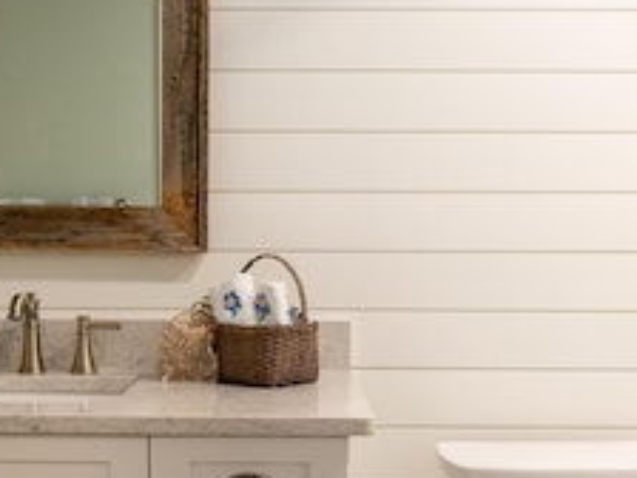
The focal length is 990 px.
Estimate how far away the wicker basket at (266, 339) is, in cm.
183.5
